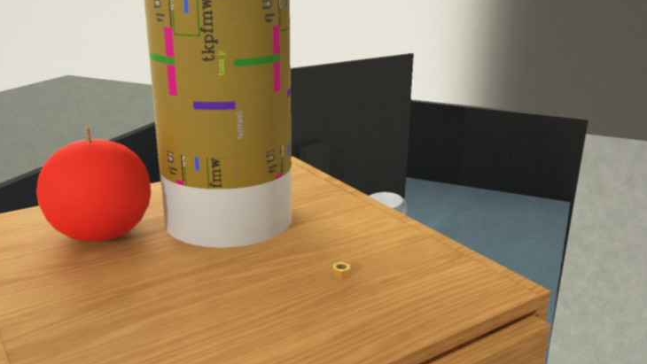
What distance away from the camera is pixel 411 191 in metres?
1.76

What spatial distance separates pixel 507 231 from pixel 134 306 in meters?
1.31

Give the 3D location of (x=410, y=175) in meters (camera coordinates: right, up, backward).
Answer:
(0.257, 0.018, -1.860)

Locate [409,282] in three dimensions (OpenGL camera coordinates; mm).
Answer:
(50, -58, -365)

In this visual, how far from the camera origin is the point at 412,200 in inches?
67.00

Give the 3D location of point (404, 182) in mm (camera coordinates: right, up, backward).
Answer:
(184, -2, -1430)

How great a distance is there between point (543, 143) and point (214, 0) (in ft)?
4.85

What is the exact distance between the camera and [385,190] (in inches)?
55.12

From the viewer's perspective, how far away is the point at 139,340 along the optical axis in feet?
1.01

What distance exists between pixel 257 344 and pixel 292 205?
0.17 m

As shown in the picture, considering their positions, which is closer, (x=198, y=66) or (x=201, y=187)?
(x=198, y=66)

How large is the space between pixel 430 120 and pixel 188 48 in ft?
4.84

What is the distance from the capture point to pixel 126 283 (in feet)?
1.18

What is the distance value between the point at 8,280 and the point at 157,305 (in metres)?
0.10

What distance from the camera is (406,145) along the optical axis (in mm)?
1397

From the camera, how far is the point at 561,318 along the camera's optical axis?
2.42 metres

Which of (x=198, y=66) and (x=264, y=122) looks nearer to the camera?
(x=198, y=66)

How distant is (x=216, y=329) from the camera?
319mm

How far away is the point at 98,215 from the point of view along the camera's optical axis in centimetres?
37.9

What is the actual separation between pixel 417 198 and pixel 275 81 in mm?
1364
